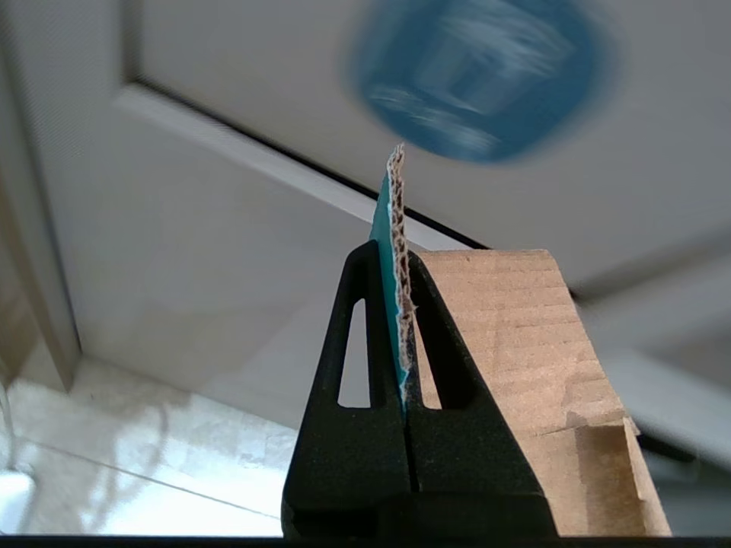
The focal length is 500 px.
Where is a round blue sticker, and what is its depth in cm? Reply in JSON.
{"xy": [477, 67], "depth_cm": 19.8}
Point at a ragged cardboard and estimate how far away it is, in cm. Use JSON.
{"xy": [503, 288], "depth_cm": 15.2}
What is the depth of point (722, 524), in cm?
71.6
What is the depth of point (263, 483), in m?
0.69
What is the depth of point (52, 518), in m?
0.67
